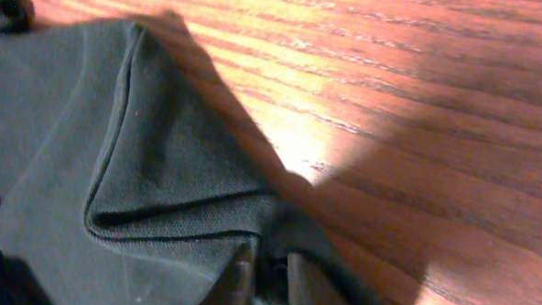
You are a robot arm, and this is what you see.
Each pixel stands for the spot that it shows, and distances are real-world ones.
So how far is the point at (175, 215) from the point at (405, 16)? Roughly is fine.
=> Roughly 10 cm in a straight line.
what depth is the point at (117, 304) at
Roughly is fine.
=> Its depth is about 15 cm.
How far from the camera would you say the point at (405, 16) is? Roughly is fine.
=> 9 cm from the camera.
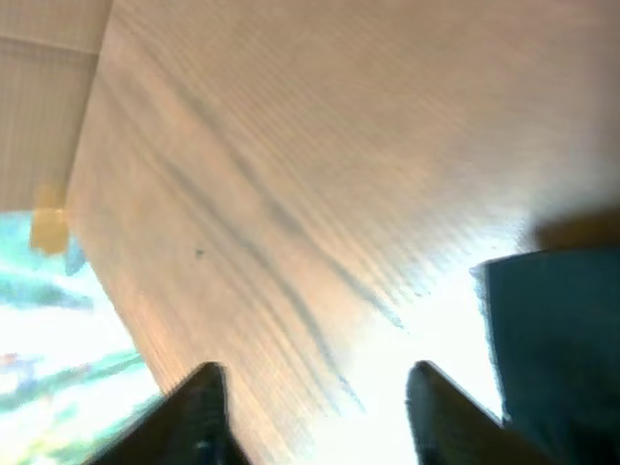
So how far is the point at (363, 161) from the point at (152, 20)? Roughly is fine.
=> Roughly 25 cm in a straight line.
what depth is the point at (152, 20) at
Roughly is fine.
=> Its depth is about 37 cm.
How far from the camera would you say the point at (606, 331) is? Roughly is fine.
=> 15 cm from the camera.
